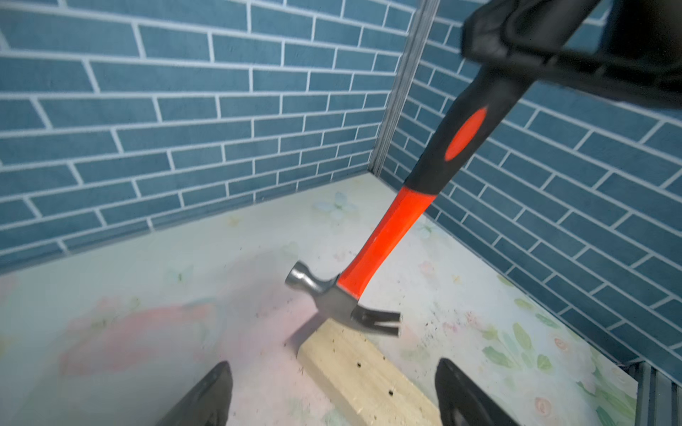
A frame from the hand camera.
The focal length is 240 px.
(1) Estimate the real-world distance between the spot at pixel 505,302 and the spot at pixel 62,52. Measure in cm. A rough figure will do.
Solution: About 78 centimeters, straight-line.
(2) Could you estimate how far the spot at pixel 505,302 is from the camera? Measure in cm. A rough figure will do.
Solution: The depth is 50 centimeters.
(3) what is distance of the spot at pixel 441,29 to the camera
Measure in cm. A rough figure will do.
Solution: Close to 54 centimeters.
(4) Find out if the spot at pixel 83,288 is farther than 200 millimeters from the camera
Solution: Yes
